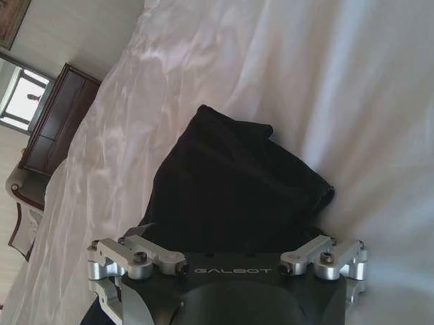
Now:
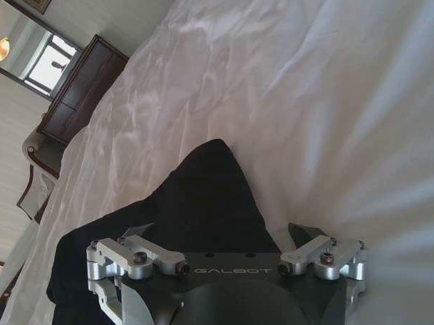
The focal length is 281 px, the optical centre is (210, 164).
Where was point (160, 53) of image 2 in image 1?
[125, 82]
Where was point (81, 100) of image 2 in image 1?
[60, 130]
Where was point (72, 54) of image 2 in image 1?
[46, 84]
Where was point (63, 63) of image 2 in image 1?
[38, 94]
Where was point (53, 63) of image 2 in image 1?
[28, 95]
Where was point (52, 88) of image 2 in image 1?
[30, 121]
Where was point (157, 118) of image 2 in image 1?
[124, 154]
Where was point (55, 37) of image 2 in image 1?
[25, 70]
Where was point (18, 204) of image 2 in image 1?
[10, 244]
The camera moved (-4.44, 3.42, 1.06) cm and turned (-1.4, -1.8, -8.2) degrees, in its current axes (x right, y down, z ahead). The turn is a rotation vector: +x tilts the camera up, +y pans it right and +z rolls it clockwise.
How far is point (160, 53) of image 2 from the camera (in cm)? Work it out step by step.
Same point in image 1: (125, 82)
Lens distortion: small
Without the rotation = (125, 82) rotated by (1.4, 1.8, 8.2) degrees = (147, 65)
Parallax in x = 147 - 160 = -13 px
Pixels from centre = 147 - 210 = -63 px
Depth = (focal length · move right - pixels from centre · move ahead) / parallax = (281 · (-4.44) - (-63) · 1.06) / (-13) = (-1247.64 - (-66.78)) / (-13) = -1180.86 / (-13) = 90.8 cm
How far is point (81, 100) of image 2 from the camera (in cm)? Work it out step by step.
Same point in image 1: (60, 130)
Lens distortion: small
Without the rotation = (60, 130) rotated by (1.4, 1.8, 8.2) degrees = (77, 103)
Parallax in x = 77 - 81 = -4 px, too small to triangulate
Estimated depth ≈ 285.9 cm
